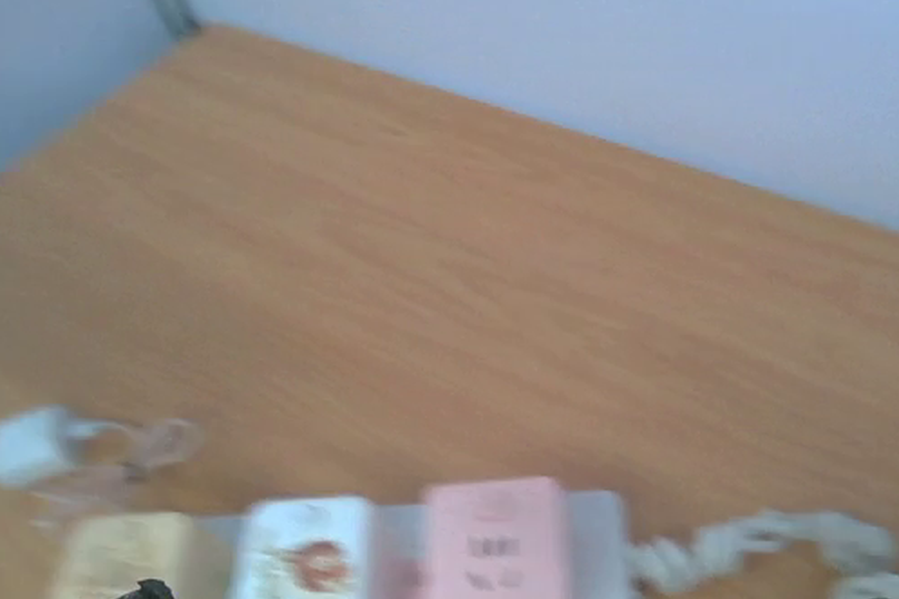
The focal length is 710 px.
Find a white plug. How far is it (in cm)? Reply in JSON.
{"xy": [31, 447], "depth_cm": 42.9}
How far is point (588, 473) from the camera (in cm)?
41.3
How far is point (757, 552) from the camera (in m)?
0.38
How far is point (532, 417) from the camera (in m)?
0.44
